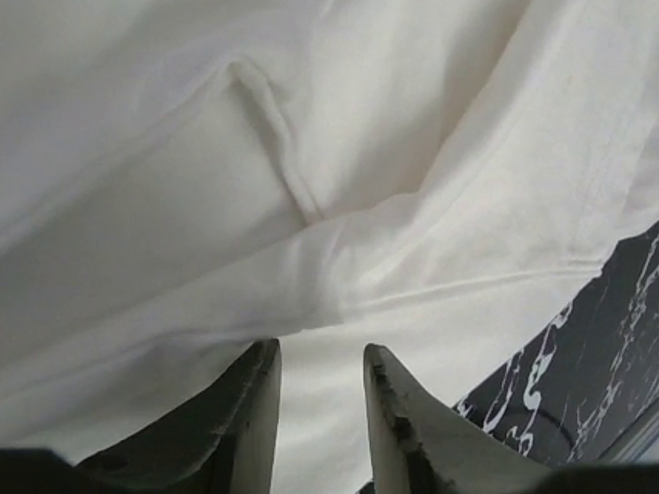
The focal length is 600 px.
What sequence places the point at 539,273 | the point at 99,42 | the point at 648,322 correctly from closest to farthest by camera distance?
the point at 99,42
the point at 539,273
the point at 648,322

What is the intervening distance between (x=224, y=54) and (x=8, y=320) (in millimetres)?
62

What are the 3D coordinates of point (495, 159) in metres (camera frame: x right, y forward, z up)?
(0.051, 0.186, 0.027)

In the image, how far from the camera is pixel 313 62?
0.13 meters

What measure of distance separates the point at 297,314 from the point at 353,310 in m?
0.02

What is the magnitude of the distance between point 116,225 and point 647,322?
0.44 metres

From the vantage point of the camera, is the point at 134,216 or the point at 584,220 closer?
the point at 134,216

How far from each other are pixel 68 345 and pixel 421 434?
0.234 feet

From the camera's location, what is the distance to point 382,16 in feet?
0.45

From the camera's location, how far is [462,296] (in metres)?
0.19

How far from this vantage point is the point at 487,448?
83 mm

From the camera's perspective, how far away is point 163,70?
0.11 metres

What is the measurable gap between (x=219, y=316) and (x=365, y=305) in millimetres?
46

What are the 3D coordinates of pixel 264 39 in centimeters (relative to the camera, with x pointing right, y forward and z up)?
(-1.3, 11.8, 4.0)

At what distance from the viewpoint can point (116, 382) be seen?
0.13m

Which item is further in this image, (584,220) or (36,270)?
(584,220)

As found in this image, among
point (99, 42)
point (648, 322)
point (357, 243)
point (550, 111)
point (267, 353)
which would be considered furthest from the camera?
point (648, 322)

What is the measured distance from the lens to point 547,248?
8.63 inches

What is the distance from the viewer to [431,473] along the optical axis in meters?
0.07

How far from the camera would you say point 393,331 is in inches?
7.09

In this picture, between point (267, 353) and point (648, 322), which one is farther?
point (648, 322)

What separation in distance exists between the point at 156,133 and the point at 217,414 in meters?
0.05

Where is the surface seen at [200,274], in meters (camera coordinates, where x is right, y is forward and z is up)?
(-0.028, 0.132, -0.006)
